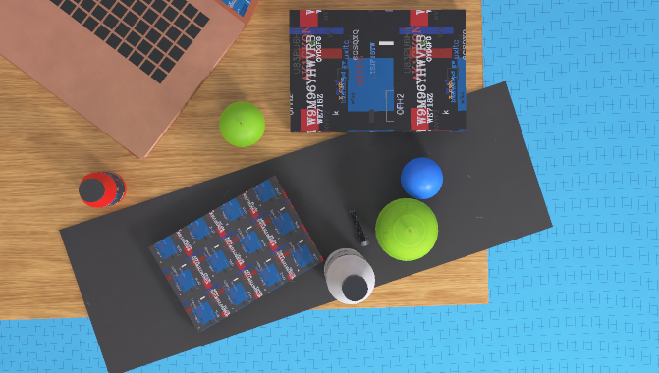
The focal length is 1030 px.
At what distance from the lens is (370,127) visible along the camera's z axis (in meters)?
1.386

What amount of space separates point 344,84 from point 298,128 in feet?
0.279

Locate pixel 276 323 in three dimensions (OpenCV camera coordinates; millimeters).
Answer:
(-119, 308, 2308)

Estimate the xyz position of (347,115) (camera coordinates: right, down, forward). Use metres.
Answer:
(0.024, -0.096, 1.385)

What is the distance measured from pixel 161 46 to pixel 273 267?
13.18 inches

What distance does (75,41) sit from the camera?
139.1 cm

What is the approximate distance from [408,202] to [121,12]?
1.519 ft

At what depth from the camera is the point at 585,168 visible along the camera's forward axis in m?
2.325

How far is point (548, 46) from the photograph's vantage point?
2319 mm

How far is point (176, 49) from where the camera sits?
139.5 cm

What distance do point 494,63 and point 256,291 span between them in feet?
3.670

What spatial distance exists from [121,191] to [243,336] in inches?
39.31

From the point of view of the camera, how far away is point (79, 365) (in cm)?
229.5

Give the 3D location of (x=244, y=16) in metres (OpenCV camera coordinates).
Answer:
(-0.115, -0.229, 1.387)

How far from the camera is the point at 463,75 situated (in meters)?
1.389

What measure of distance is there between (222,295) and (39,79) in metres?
0.382

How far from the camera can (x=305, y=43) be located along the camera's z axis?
54.41 inches

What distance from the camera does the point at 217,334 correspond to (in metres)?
1.412
